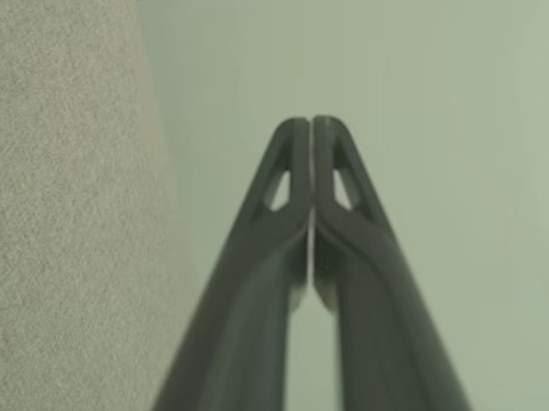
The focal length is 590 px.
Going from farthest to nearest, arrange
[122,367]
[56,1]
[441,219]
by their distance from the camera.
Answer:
[441,219] > [122,367] > [56,1]

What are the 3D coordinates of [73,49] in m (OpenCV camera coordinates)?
(-0.104, -0.081, 0.295)

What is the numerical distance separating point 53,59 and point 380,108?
0.606 metres

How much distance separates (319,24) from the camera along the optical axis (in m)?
0.743

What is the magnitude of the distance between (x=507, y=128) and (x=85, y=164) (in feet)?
2.244

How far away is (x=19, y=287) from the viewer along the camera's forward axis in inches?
10.04

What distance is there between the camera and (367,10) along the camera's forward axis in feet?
2.380

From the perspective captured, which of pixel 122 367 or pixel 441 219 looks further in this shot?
pixel 441 219

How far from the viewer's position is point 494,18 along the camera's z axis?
0.723m

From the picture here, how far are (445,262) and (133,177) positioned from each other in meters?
0.731

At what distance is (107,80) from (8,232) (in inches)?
5.03

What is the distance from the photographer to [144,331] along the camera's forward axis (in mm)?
403

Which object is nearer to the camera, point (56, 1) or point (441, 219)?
point (56, 1)

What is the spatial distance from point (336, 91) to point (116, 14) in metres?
0.486

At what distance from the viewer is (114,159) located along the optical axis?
1.145 ft

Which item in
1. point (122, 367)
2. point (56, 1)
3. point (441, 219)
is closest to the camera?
point (56, 1)

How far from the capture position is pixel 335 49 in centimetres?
76.4

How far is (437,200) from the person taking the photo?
91.7 cm

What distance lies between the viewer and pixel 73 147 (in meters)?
0.298

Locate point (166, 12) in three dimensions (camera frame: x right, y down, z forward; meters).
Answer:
(-0.143, -0.258, 0.748)

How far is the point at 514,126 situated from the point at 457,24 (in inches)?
7.40

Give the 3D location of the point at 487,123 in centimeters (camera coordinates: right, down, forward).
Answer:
(30.9, -12.0, 82.5)

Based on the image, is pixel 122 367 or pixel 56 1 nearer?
pixel 56 1
